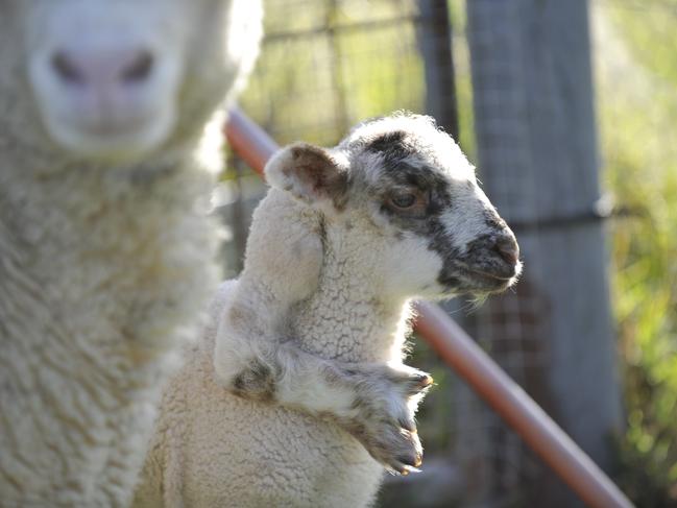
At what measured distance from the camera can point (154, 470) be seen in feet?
9.06

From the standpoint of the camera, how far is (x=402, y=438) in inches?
96.5

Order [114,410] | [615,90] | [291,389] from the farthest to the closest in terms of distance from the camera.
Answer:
[615,90] → [291,389] → [114,410]

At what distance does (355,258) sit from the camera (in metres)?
2.71

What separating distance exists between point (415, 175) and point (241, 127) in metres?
0.72

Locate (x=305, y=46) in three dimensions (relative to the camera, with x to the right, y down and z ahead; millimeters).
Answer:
(-194, -1209, 6215)

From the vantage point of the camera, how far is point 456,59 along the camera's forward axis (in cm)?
512

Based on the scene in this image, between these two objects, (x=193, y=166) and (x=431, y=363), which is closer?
(x=193, y=166)

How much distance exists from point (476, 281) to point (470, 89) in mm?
2279

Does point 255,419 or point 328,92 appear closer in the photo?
point 255,419

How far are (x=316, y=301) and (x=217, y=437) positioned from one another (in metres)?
0.42

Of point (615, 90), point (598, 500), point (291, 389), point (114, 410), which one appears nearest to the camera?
point (114, 410)

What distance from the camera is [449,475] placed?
5.12 metres

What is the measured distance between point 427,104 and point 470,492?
1.86 m

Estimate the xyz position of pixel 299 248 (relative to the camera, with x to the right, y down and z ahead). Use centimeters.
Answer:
(-10, -1, 265)

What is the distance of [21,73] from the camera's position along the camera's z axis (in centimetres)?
169

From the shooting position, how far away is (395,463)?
243cm

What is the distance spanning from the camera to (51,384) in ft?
5.85

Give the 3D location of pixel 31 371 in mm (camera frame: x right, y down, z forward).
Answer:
(-511, 197, 1781)

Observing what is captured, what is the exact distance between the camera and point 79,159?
5.65ft

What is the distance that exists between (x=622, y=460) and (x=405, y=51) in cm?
243

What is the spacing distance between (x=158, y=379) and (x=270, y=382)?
63 centimetres

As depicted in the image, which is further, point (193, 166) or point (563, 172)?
point (563, 172)
